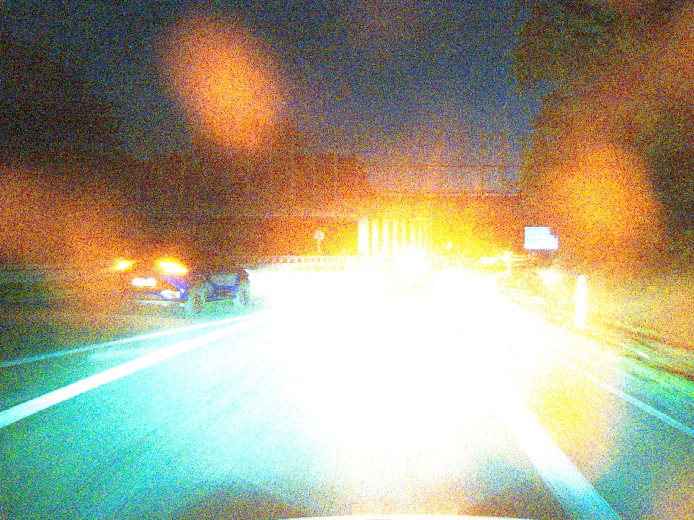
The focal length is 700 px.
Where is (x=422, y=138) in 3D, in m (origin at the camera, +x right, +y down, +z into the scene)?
(7.22, -10.96, 66.19)

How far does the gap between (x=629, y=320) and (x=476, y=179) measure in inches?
1895

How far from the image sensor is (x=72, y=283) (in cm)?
2368

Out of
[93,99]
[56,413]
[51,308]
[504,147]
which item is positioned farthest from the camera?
[504,147]

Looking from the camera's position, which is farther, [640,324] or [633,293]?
[633,293]

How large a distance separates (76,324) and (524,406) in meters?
10.1

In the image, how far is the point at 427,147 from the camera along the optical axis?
6613 centimetres

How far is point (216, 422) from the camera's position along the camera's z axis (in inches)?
254

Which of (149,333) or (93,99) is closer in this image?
(149,333)

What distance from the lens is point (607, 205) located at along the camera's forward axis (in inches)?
807

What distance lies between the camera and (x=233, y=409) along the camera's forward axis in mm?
7029

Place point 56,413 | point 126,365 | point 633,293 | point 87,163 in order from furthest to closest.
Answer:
point 87,163 > point 633,293 > point 126,365 > point 56,413

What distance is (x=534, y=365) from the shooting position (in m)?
10.5

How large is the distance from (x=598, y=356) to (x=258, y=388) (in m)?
5.79

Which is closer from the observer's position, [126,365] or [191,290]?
[126,365]

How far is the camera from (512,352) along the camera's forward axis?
12.1m

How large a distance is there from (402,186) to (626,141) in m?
44.6

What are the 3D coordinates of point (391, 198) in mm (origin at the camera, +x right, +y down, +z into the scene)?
(4328, -5714, 68106)

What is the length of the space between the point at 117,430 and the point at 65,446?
1.81 feet

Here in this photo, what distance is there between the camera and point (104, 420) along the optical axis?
21.3 ft

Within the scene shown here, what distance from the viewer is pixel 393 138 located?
2604 inches

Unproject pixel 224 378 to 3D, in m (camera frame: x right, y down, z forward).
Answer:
(-1.51, 1.39, 8.71)

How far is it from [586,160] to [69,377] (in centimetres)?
1667
